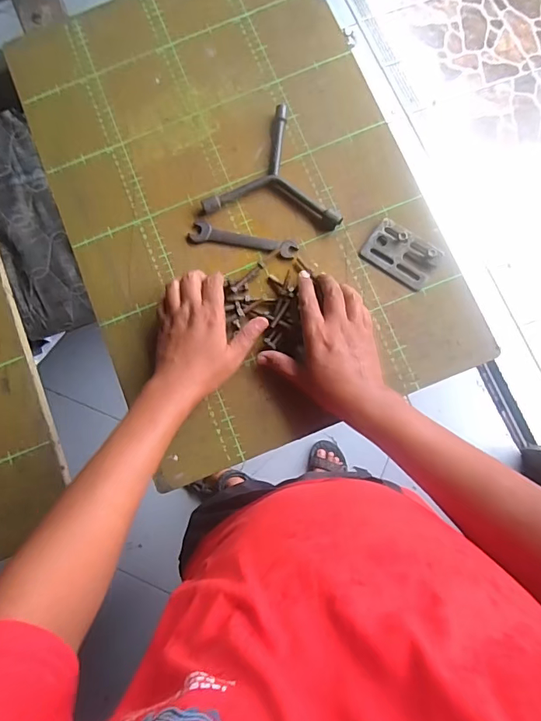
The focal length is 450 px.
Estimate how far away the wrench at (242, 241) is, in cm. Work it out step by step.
Edges: (190, 231), (298, 249)
Real span across the line of sight ≈ 12.4 cm
Apparent span = √((298 - 190)² + (249 - 231)²) = 109 px
Distance from the camera = focal length · real span / apparent span = 450 · 12.4 / 109 = 51.2 cm
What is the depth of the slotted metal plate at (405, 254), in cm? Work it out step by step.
Edges: (369, 234), (429, 273)
Real span across the line of sight ≈ 7.9 cm
Apparent span = √((429 - 369)² + (273 - 234)²) = 72 px
Distance from the camera = focal length · real span / apparent span = 450 · 7.9 / 72 = 49.4 cm
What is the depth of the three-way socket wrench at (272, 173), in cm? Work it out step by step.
Edges: (198, 215), (341, 215)
Real span across the line of sight ≈ 16.4 cm
Apparent span = 341 - 198 = 143 px
Distance from the camera = focal length · real span / apparent span = 450 · 16.4 / 143 = 51.6 cm
